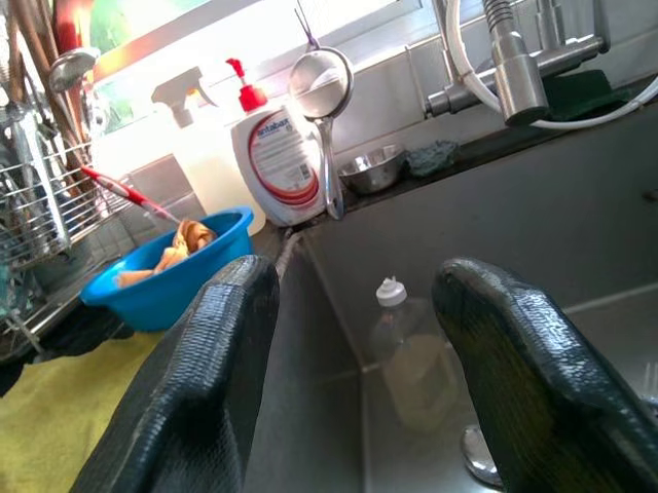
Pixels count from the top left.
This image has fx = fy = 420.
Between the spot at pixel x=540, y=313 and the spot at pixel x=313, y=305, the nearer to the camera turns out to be the spot at pixel x=540, y=313.
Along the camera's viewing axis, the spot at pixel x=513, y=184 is 44.8 cm out.
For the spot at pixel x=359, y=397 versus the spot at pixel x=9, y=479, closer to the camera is the spot at pixel x=9, y=479.
